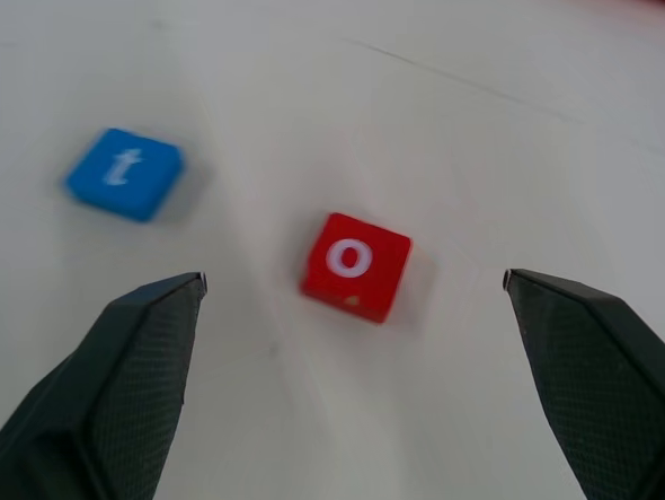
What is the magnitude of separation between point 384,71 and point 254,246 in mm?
118

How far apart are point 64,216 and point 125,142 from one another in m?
0.035

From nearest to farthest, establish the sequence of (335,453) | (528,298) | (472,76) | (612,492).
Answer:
(612,492)
(528,298)
(335,453)
(472,76)

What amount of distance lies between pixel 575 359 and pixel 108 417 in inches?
2.91

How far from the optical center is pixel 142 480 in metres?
0.070

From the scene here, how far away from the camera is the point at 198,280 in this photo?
103mm

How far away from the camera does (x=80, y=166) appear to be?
160mm

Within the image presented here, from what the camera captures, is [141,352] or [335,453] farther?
[335,453]

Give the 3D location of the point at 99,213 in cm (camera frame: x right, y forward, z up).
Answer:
(-8.6, 16.4, 1.3)

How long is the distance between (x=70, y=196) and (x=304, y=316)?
10.1 centimetres

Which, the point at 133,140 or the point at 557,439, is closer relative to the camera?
the point at 557,439

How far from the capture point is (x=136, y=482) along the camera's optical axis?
68mm

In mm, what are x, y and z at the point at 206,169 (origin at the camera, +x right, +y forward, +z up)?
(-50, 179, 32)

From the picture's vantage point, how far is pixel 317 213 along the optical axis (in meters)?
0.172

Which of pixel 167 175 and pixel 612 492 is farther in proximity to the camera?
pixel 167 175

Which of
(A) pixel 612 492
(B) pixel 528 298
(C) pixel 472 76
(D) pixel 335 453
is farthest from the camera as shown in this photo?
(C) pixel 472 76

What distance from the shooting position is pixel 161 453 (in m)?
0.077

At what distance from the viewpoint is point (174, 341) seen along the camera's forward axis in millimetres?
84

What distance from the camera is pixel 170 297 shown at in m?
0.084

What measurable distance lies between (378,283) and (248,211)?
0.058 metres

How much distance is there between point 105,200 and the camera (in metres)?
0.157

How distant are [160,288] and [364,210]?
0.101m

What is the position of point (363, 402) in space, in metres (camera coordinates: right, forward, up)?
(0.009, 0.137, -0.047)
